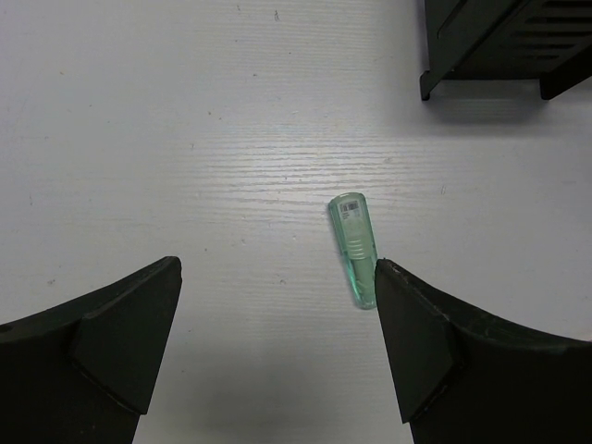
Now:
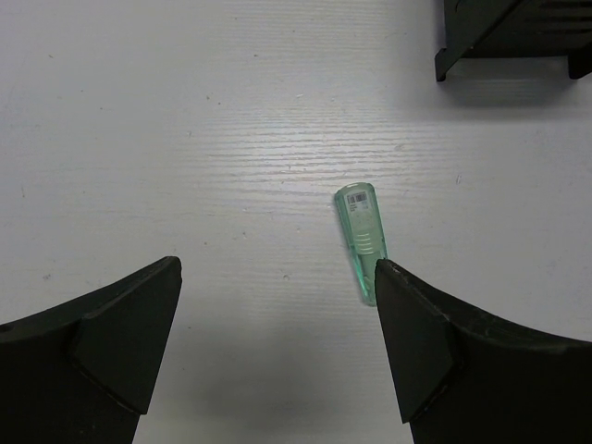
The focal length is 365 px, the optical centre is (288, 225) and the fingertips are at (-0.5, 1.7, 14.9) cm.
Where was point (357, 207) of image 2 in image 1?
[349, 215]
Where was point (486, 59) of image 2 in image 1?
[466, 81]
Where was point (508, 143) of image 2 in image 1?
[488, 157]
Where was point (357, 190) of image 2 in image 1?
[349, 199]
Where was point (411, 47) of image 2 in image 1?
[397, 69]
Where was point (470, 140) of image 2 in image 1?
[454, 154]
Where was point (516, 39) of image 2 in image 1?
[492, 63]
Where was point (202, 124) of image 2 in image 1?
[203, 137]
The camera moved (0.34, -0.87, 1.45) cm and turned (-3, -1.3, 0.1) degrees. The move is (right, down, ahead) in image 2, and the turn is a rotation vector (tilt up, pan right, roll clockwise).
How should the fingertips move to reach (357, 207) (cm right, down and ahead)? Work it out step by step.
In image 1: (349, 215)
Lens distortion: small
Corrected for the turn = (349, 215) rotated by (3, 1.3, -0.1) degrees = (358, 196)
Parallax in y = 196 - 207 = -11 px
Pixels from centre = 196 - 225 = -29 px
Depth = (focal length · move down - pixels from centre · move ahead) / parallax = (365 · (-0.87) - (-29) · 1.45) / (-11) = (-317.55 - (-42.05)) / (-11) = -275.5 / (-11) = 25.0 cm
Right of the camera = (x - centre x) · depth / focal length = (357 - 288) · 25.0 / 365 = 4.7 cm
Down from the camera = (y - centre y) · depth / focal length = (207 - 225) · 25.0 / 365 = -1.2 cm
Offset = (right, down, depth) - fingertips = (4.7, -1.2, 25.0) - (-0.5, 1.7, 14.9) = (5.2, -2.9, 10.1) cm
Between the fingers? no
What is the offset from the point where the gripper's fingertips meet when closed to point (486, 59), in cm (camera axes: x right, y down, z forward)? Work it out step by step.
In image 1: (466, 81)
Lens distortion: small
Corrected for the turn = (466, 81) rotated by (3, 1.3, -0.1) degrees = (480, 56)
Parallax in x = 480 - 486 = -6 px, too small to triangulate
Estimated depth ≈ 26.5 cm
Right of the camera ≈ 14.5 cm
Down from the camera ≈ -12.2 cm
Offset = (right, down, depth) - fingertips = (14.5, -12.2, 26.5) - (-0.5, 1.7, 14.9) = (15.0, -13.9, 11.6) cm
Between the fingers? no
